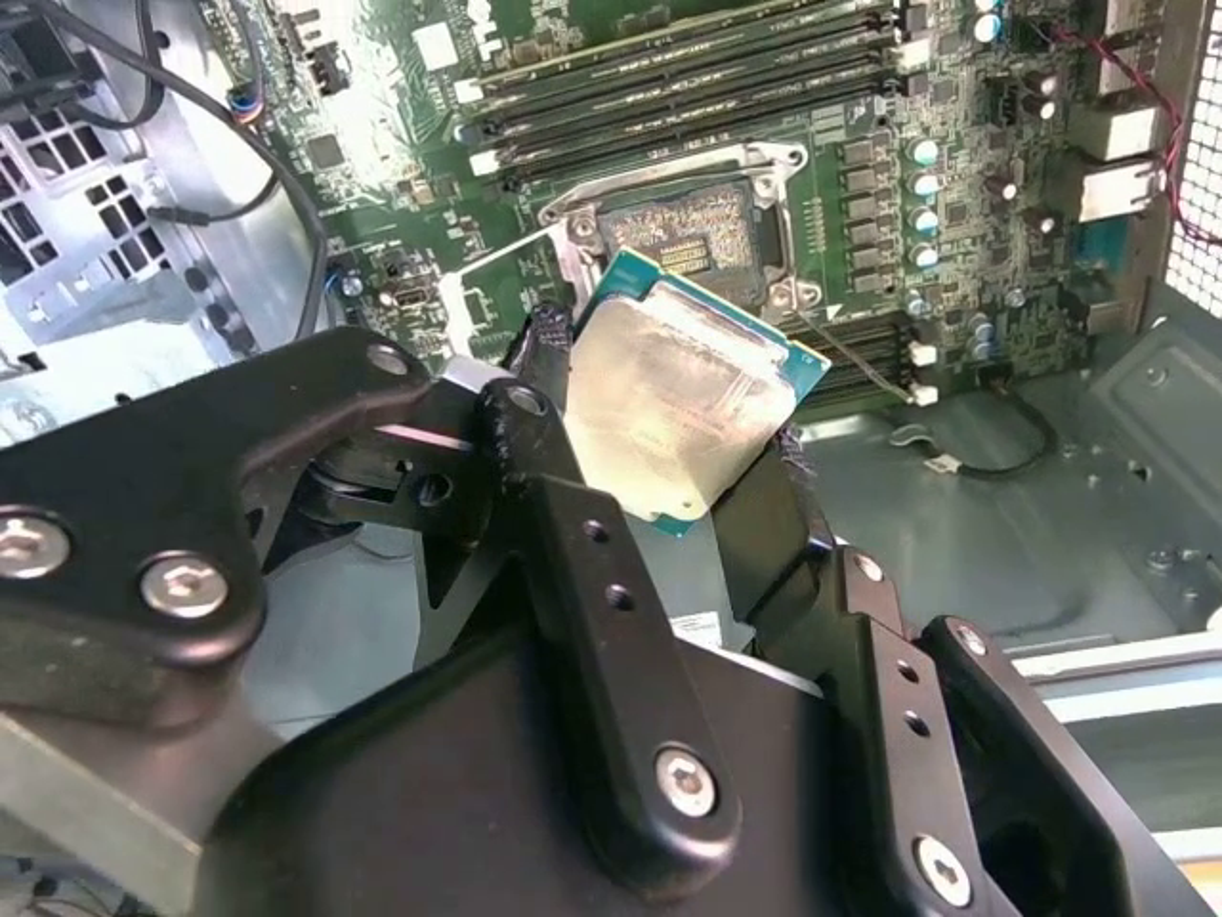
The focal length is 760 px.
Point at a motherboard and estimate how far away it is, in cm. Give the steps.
Position in the image: (909, 182)
Opposite edges: (321, 206), (1142, 206)
Size in the image = 1142 - 321 = 821 px
Actual size ≈ 29.7 cm
Depth = focal length × actual size / size in the image = 760 × 29.7 / 821 = 27.5 cm
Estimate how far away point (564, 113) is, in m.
0.268
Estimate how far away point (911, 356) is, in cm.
30.9
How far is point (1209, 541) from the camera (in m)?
0.224
